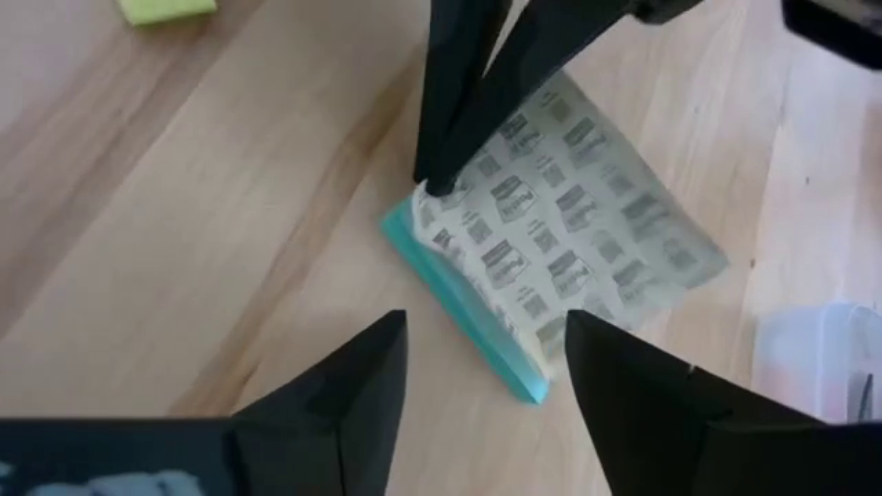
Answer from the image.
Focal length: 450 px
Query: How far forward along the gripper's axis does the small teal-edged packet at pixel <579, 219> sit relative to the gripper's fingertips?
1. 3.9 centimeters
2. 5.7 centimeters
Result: 1
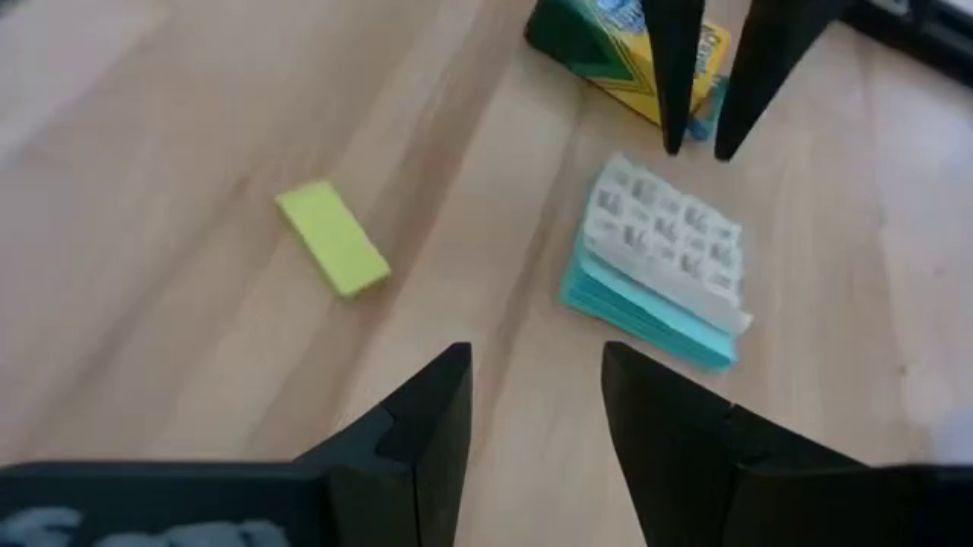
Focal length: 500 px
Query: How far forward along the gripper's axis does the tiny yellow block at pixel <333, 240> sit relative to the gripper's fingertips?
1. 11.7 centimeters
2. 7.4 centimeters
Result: 2
